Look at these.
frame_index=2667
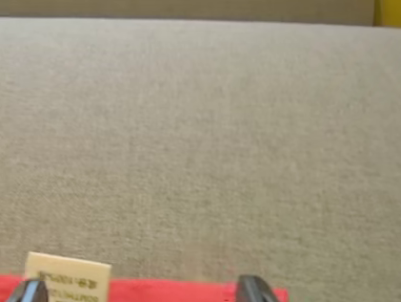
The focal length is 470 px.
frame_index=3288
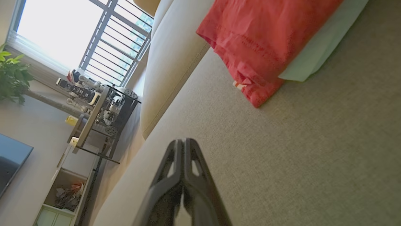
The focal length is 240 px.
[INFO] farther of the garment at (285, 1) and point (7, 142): point (7, 142)
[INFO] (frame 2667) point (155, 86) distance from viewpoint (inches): 10.5
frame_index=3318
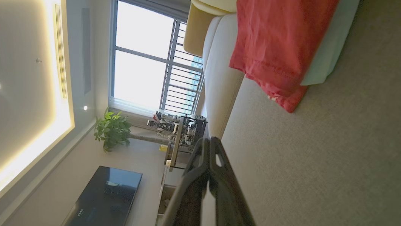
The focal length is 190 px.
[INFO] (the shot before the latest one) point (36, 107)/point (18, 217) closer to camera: point (18, 217)
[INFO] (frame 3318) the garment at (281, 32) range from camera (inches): 6.5
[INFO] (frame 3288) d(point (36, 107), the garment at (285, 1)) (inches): 149.3
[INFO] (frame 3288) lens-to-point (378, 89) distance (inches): 5.7
